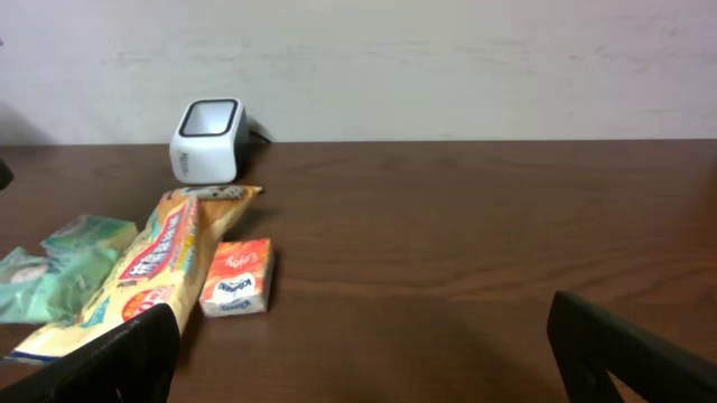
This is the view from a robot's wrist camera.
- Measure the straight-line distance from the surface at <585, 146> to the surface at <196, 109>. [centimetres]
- 59.2 cm
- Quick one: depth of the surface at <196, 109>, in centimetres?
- 52.6 cm
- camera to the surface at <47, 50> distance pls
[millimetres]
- 568 mm
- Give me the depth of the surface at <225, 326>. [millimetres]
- 294 mm
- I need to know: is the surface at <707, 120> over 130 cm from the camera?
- no
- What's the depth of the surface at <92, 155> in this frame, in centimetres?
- 60.4 cm
